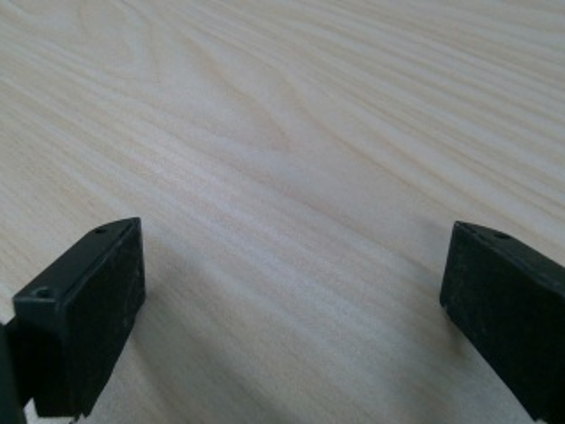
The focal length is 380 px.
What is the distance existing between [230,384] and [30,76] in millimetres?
132

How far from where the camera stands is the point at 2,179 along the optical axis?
0.116 meters

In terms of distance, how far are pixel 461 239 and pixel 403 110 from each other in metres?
0.066

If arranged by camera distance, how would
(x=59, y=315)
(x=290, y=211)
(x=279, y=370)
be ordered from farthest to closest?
(x=290, y=211) > (x=279, y=370) > (x=59, y=315)

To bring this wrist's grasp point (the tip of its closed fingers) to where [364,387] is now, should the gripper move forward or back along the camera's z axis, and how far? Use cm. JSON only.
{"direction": "back", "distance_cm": 1.8}

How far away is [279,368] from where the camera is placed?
9.5 centimetres

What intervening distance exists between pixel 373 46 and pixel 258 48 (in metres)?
0.045

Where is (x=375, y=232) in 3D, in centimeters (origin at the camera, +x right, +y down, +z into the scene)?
(2.7, 0.6, 11.5)

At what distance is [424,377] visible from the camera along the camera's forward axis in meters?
0.097

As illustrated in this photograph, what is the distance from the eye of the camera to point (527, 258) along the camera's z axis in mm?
76

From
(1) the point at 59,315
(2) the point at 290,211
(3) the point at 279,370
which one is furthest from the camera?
(2) the point at 290,211

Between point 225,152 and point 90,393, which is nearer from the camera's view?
point 90,393

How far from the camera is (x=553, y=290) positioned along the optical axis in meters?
0.067

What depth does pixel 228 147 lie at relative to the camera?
127 mm

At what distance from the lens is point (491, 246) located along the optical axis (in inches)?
3.15

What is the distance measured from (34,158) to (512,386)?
14.2 cm

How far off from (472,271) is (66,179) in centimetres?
11.6

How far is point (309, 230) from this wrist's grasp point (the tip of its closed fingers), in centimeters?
0.8

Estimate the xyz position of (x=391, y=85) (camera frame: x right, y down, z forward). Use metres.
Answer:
(0.040, -0.047, 0.144)

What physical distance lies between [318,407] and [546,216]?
0.292 feet

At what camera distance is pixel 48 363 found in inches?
2.15

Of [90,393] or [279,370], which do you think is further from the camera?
[279,370]

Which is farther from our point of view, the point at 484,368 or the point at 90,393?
the point at 484,368

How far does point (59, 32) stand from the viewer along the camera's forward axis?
0.491 feet

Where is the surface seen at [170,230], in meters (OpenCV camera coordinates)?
(-0.033, 0.005, 0.111)

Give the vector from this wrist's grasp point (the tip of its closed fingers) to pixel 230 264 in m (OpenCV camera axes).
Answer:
(-0.015, 0.006, -0.005)

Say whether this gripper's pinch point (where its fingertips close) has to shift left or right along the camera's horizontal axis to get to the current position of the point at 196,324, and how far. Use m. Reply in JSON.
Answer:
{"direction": "left", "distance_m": 0.023}
